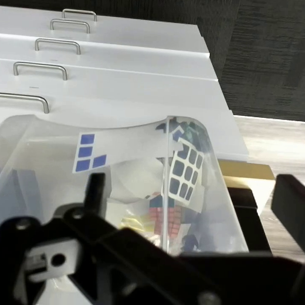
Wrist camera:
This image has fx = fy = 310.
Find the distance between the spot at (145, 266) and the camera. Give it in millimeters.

83 mm

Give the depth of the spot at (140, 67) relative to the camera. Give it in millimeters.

743 mm

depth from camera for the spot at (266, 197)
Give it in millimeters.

475 mm

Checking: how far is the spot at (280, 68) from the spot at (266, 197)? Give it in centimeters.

100.6 cm

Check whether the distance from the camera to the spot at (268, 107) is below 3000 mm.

yes

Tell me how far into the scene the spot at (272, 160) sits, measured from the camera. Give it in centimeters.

161.8 cm

